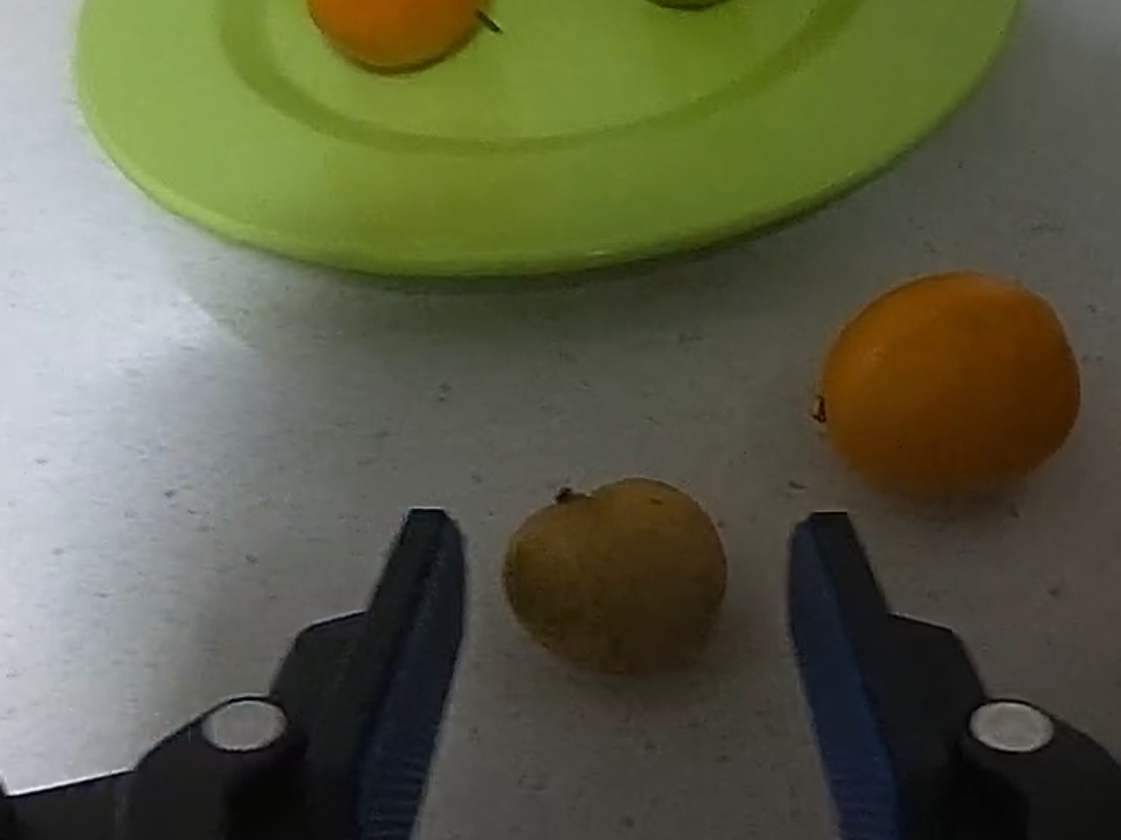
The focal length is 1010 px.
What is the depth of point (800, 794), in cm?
11.7
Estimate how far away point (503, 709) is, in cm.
12.7
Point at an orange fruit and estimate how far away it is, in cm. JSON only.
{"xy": [951, 386], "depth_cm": 12.6}
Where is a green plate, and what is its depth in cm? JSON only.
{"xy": [614, 127], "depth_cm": 18.8}
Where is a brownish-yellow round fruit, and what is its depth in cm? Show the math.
Location: (614, 578)
Edge pixels: (509, 603), (724, 558)
Span in the image = sqrt((724 - 509)**2 + (603 - 558)**2) = 220 px
Physical span ~ 2.7 cm
Distance from the camera = focal length * physical span / span in the image = 1010 * 2.7 / 220 = 12.4 cm
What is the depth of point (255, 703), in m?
0.077
